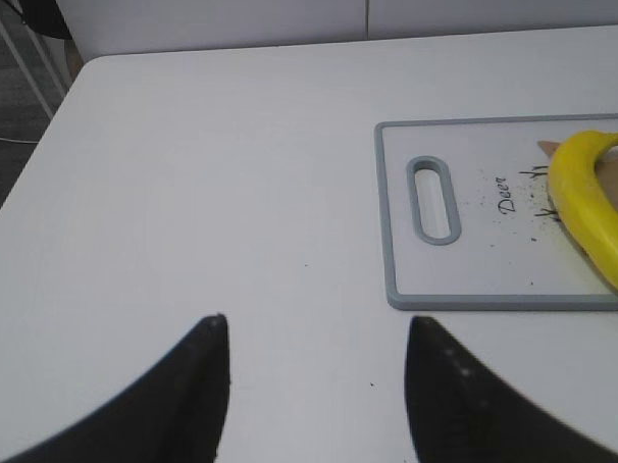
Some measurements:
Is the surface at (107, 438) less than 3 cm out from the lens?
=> No.
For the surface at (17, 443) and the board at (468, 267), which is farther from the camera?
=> The board at (468, 267).
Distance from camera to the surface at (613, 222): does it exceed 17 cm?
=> Yes.
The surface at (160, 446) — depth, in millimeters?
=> Around 71 mm.
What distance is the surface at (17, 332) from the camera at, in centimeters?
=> Around 40.8 cm.
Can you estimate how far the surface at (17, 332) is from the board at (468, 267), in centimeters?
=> Around 36.8 cm.
